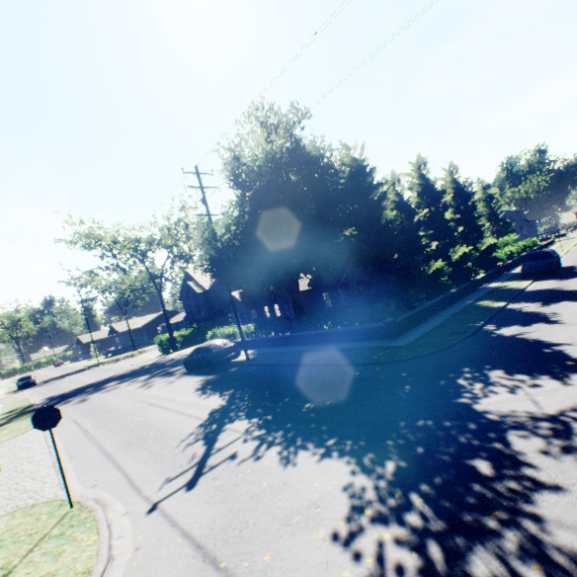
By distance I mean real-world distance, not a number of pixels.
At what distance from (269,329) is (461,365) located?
14713mm

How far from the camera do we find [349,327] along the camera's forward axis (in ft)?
54.9

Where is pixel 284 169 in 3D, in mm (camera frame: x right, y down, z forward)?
(-207, -6452, 17222)

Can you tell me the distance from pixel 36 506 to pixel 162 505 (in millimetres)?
3853

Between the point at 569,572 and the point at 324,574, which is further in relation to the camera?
the point at 324,574

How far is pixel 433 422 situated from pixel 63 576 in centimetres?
698

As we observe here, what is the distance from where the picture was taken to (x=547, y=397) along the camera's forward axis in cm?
628

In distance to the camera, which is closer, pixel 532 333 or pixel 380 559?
pixel 380 559

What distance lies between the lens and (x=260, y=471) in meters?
6.57

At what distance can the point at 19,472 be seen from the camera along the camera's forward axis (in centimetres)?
1054

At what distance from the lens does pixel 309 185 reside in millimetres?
20219

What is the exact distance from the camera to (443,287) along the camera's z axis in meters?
20.0

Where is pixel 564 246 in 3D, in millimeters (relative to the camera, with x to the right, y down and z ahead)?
(33766, -5140, 37561)

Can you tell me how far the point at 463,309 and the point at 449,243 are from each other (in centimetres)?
753

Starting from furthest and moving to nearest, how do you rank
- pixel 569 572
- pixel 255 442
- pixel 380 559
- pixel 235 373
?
1. pixel 235 373
2. pixel 255 442
3. pixel 380 559
4. pixel 569 572

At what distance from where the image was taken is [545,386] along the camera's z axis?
6724mm

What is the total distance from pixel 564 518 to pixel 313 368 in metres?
10.4

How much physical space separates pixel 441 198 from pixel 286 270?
1297 cm

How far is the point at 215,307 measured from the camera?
157ft

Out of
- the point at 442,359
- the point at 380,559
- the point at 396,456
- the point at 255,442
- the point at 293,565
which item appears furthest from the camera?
the point at 442,359

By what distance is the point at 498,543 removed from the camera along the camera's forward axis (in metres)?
3.58

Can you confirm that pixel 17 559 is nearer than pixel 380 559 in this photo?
No

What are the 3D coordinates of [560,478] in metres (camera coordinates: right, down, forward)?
(3.79, 2.64, 4.24)
